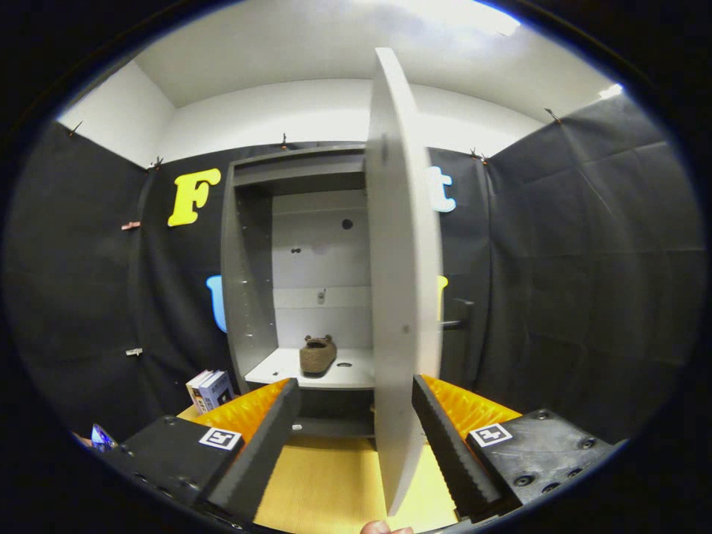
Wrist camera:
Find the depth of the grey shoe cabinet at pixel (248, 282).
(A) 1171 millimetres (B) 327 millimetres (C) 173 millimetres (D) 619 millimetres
D
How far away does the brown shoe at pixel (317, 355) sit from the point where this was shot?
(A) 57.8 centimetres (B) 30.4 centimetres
A
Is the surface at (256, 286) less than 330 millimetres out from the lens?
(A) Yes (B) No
B
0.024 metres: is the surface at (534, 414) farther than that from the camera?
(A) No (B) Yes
B
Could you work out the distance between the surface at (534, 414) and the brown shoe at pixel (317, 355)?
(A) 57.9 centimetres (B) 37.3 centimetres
A
